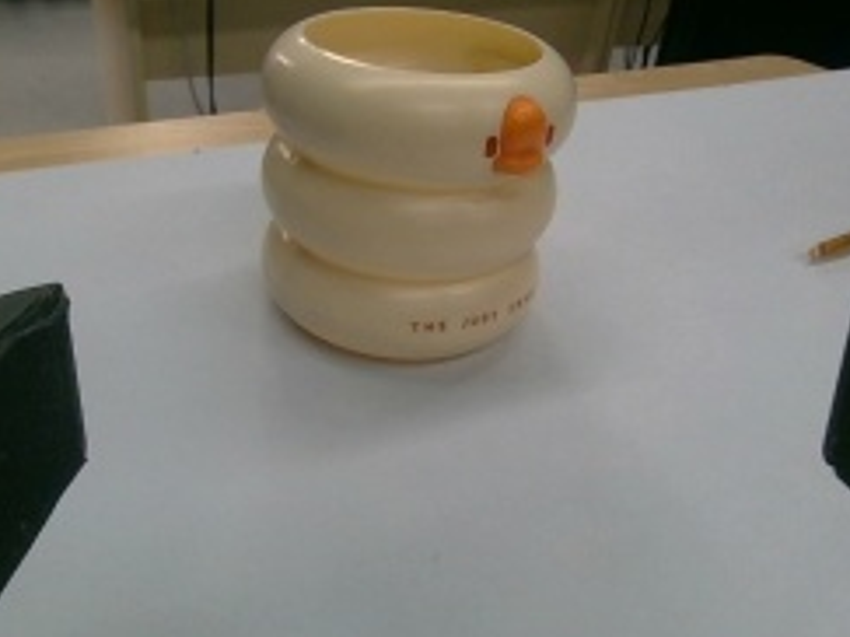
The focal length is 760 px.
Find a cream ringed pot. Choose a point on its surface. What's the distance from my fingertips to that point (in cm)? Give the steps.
Where the fingertips would meet: at (442, 318), depth ≈ 11.2 cm
Cream ringed pot: at (414, 173), depth ≈ 22.3 cm
Forward = object depth − fingertip depth = 22.3 − 11.2 = 11.1 cm
Right of the fingertips ≈ 0.2 cm
Down from the fingertips ≈ -4.0 cm
Total distance = √(forward² + right² + down²) = √(11.1² + 0.2² + (-4.0)²) = 11.8 cm
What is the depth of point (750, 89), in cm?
56.1
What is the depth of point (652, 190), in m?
0.404
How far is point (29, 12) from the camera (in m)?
3.255
